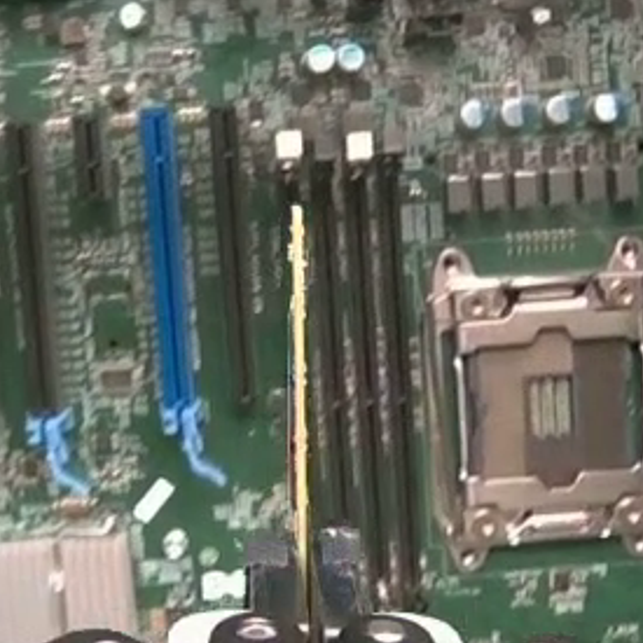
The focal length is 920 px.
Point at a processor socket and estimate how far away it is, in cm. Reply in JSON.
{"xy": [548, 368], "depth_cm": 28.8}
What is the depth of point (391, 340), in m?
0.287
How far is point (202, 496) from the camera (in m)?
0.292
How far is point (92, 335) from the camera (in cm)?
28.9
